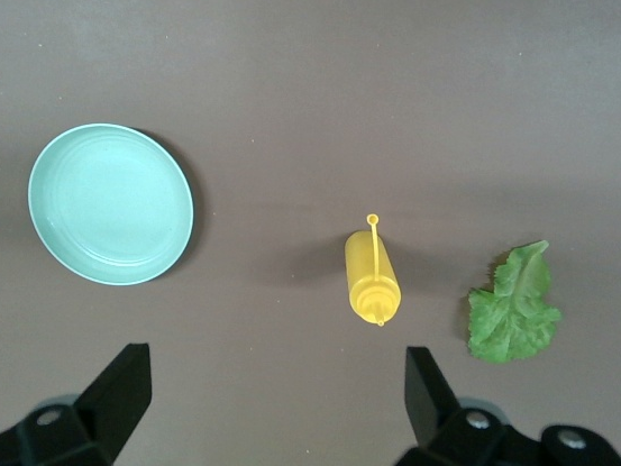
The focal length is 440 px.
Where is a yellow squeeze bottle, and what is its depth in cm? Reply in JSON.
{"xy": [373, 289], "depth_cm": 39.1}
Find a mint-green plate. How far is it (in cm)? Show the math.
Position in the image: (109, 195)
Edges: (29, 204), (192, 204)
Apparent span = 192 - 29 = 163 px
Actual span ≈ 19.7 cm
Distance from the camera = focal length * actual span / apparent span = 440 * 19.7 / 163 = 53.2 cm
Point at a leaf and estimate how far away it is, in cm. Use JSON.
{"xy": [511, 319], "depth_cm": 54.6}
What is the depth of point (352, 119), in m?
0.50
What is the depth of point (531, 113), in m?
0.49
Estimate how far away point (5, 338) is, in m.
0.59
